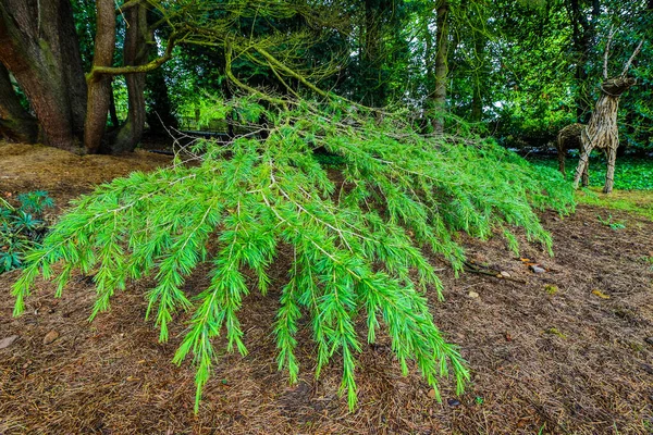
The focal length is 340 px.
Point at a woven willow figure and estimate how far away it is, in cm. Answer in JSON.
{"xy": [605, 122], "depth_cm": 463.2}
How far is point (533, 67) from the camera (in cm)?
681.1
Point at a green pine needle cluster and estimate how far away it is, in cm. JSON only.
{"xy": [305, 218], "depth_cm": 174.1}
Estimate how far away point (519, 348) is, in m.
2.175
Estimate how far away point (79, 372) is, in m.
1.965
